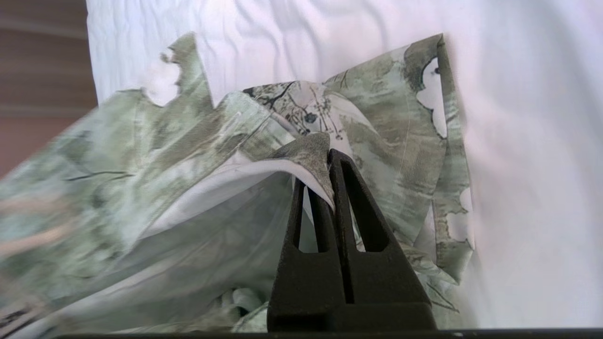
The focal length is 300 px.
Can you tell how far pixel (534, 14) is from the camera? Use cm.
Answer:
16.6 cm
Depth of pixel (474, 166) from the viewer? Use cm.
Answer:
19.4 cm
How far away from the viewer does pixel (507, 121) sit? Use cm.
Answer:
18.0 cm
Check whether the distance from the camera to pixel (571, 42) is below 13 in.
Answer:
Yes
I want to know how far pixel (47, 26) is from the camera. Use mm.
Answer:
1017 mm
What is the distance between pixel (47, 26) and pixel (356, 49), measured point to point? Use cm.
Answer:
125.3 cm
